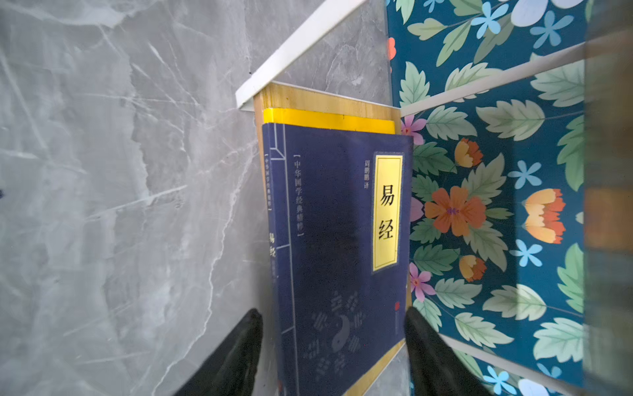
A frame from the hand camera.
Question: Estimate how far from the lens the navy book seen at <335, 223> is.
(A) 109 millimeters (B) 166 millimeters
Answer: (B)

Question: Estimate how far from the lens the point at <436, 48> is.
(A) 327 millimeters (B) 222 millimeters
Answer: (A)

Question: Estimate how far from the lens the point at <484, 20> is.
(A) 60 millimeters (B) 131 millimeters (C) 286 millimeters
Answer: (C)

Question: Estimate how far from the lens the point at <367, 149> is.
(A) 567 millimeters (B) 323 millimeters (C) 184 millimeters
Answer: (C)

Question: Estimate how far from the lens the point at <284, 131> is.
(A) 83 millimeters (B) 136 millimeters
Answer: (B)

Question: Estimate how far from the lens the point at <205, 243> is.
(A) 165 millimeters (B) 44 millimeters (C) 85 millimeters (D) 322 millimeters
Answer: (A)

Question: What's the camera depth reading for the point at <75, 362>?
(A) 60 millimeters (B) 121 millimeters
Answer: (B)

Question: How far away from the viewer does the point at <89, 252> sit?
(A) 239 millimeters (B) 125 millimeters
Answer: (B)

